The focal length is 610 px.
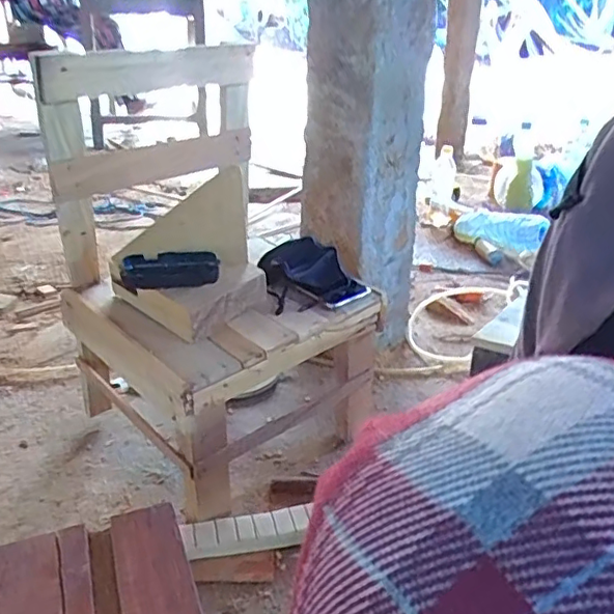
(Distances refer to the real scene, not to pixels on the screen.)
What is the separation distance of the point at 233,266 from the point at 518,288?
29.90 inches

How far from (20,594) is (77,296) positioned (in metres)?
0.41

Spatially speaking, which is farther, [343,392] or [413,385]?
[413,385]

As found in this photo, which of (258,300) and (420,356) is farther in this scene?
(420,356)

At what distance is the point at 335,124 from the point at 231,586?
68.0 centimetres

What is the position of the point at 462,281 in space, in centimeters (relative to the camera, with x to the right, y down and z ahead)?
(36.8, -6.0, 145.8)

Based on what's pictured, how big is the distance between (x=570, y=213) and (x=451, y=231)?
5.226 feet

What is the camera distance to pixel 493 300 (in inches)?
53.21

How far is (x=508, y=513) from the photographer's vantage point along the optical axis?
0.12 m

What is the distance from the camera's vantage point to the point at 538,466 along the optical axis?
12.0 cm

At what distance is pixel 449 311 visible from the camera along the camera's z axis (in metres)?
1.30

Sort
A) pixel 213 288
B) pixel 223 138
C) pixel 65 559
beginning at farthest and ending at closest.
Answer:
pixel 223 138 → pixel 213 288 → pixel 65 559

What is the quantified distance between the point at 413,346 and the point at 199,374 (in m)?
0.58

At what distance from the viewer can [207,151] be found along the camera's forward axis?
2.899 ft

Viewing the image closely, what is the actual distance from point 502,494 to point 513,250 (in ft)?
5.04

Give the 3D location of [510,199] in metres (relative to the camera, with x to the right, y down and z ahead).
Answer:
(0.635, -0.334, 1.911)

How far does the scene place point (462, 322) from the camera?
129.5 centimetres

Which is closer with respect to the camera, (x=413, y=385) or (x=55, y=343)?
(x=413, y=385)

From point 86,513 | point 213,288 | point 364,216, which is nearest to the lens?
point 213,288

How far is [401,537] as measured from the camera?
124 mm

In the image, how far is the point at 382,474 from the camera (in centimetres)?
13.7

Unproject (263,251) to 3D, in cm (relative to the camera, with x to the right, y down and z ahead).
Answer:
(-6.2, -8.0, 89.0)

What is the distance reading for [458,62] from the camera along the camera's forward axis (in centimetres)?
263.2
